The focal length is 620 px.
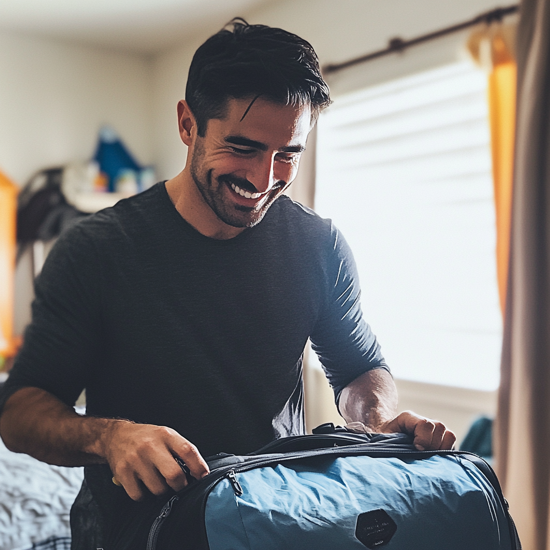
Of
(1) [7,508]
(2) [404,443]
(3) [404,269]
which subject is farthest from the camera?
(3) [404,269]

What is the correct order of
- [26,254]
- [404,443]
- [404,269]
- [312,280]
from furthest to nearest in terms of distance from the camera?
[26,254]
[404,269]
[312,280]
[404,443]

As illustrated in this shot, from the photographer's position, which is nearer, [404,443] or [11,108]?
[404,443]

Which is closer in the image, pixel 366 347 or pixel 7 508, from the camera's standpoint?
pixel 366 347

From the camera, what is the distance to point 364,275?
8.63 feet

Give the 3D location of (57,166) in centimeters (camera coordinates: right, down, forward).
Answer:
(-120, -60, 342)

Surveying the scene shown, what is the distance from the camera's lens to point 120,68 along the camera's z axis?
359 centimetres

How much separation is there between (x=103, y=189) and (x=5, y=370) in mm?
1088

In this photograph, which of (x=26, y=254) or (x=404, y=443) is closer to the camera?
(x=404, y=443)

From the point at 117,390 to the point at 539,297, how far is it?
149 centimetres

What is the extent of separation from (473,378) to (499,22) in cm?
124

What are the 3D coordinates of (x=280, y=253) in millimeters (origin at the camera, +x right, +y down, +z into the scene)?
(9, -34, 968)

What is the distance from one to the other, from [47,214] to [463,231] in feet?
6.81

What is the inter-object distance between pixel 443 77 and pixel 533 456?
4.47 feet

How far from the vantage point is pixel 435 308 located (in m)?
2.38

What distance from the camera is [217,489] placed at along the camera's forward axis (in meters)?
0.61

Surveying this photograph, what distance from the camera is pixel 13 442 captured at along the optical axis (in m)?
0.77

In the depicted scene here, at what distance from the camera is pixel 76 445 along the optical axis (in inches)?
28.2

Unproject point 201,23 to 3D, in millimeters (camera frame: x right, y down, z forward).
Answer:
(-361, -1229, 3020)

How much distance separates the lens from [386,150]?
2.52 metres

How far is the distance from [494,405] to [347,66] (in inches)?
57.2

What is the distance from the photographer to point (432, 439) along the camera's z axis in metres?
0.80

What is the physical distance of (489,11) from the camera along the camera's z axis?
205 centimetres
